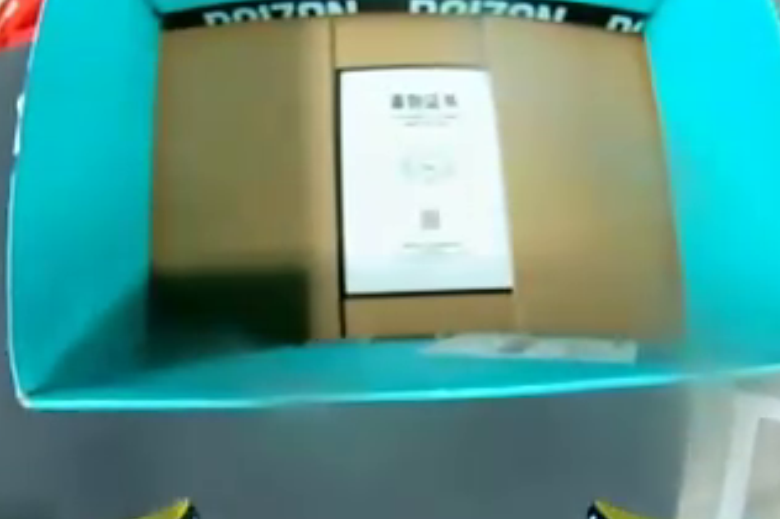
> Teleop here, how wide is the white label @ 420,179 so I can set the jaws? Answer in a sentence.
The real-world width of the white label @ 420,179 is close to 11.0 centimetres.
